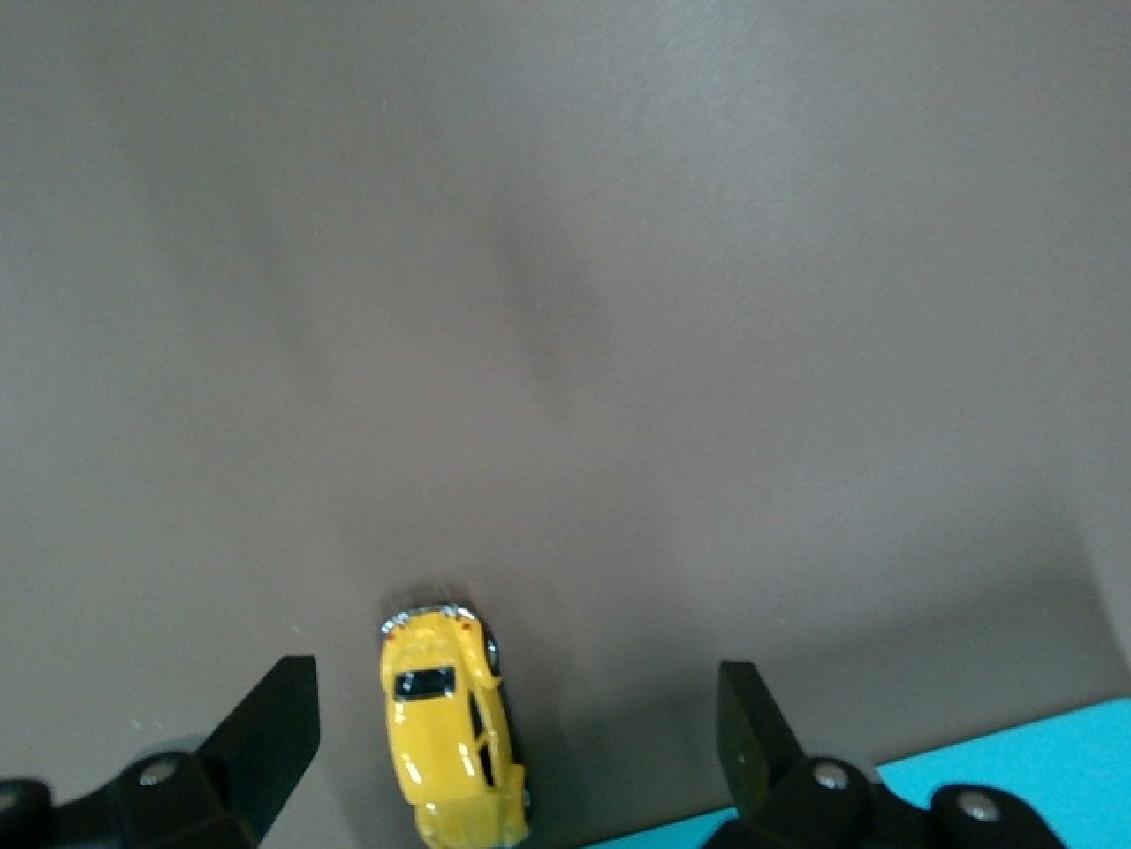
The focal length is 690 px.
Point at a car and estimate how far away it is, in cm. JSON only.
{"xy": [453, 729], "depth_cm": 26.7}
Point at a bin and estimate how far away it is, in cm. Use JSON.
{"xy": [1043, 752], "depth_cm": 27.3}
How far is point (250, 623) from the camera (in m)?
0.30
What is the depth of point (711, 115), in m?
0.25
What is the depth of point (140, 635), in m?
0.31
